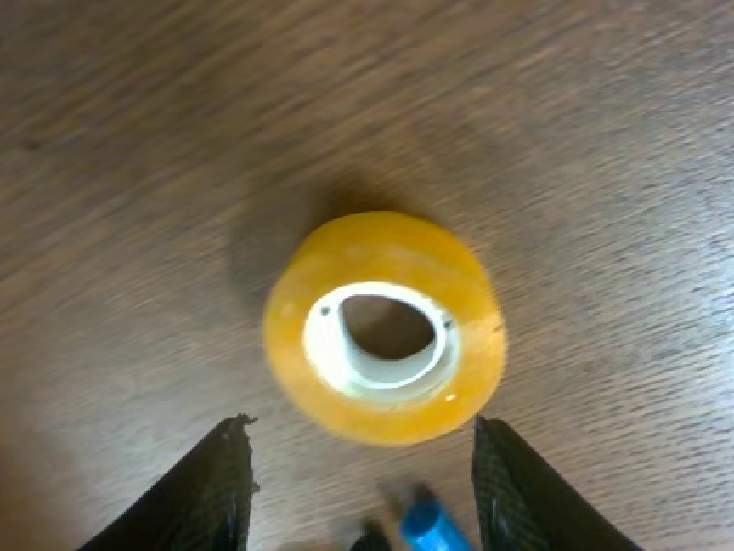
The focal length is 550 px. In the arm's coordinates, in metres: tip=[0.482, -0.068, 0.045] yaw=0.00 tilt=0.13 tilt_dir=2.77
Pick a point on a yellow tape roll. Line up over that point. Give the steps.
Yellow tape roll: at (376, 254)
Going straight down, the gripper lands at: (391, 298)
Error right in the picture ≈ -0.002 m
Error up in the picture ≈ 0.020 m
Picture right, in the arm's axes = (cos(yaw), sin(yaw)) = (cos(0.00), sin(0.00)) = (1.000, 0.000)
Picture up, in the arm's axes = (-sin(yaw), cos(yaw)) = (0.000, 1.000)
Move = error right * picture right + error up * picture up = -0.002 * (1.000, 0.000) + 0.020 * (0.000, 1.000) = (-0.002, 0.020) m
New position = tip + move = (0.482, -0.068) + (-0.002, 0.020) = (0.480, -0.048) m
Length of the move = sqrt((-0.002)^2 + 0.020^2) = 0.02010 m
Lined up to begin with (within 0.02 m)? 0.02010 >= 0.02, so no
